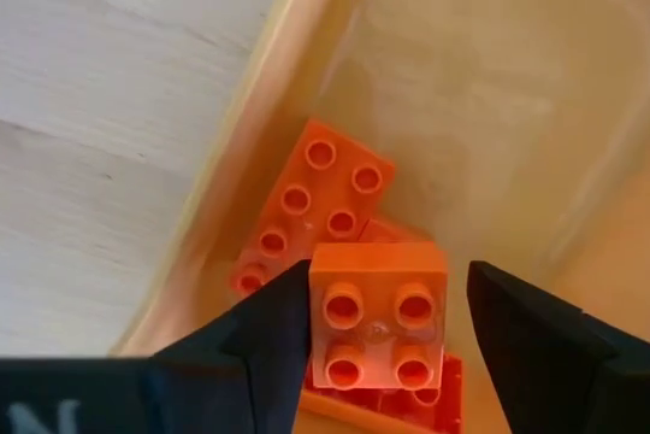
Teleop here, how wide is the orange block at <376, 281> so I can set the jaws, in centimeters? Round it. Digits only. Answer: 3
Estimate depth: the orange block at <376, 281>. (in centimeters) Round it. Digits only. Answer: 9
